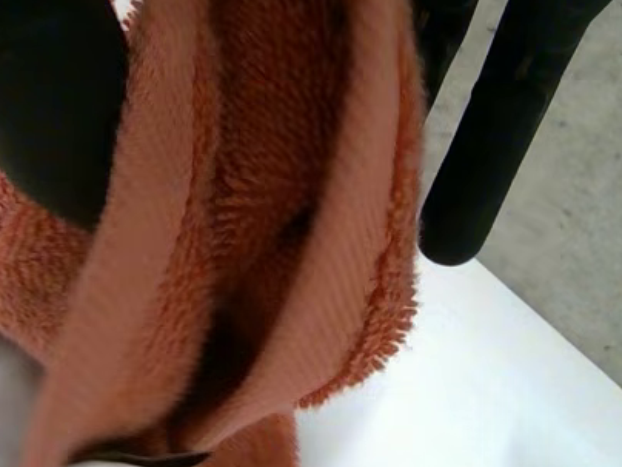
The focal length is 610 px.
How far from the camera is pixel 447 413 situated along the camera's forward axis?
12.19 inches

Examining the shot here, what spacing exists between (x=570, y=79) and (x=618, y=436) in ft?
0.967

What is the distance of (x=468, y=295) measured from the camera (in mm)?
491

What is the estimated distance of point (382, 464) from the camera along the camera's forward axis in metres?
0.247

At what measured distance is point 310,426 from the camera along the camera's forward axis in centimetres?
23.9

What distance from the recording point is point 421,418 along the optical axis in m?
0.291

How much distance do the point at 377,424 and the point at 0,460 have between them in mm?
166

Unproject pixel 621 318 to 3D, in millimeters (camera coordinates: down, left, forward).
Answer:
(74, -269, 548)

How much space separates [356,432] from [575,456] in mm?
181

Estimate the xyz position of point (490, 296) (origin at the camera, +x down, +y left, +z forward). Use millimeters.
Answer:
(53, -150, 522)

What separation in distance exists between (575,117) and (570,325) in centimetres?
18.5

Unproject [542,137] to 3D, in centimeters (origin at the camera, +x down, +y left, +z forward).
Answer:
(-8.5, -20.5, 55.9)

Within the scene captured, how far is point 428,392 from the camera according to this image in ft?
1.037

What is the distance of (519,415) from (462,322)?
0.275 feet

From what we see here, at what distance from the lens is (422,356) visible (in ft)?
1.133

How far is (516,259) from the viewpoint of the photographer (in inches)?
22.88

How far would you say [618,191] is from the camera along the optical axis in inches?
21.15
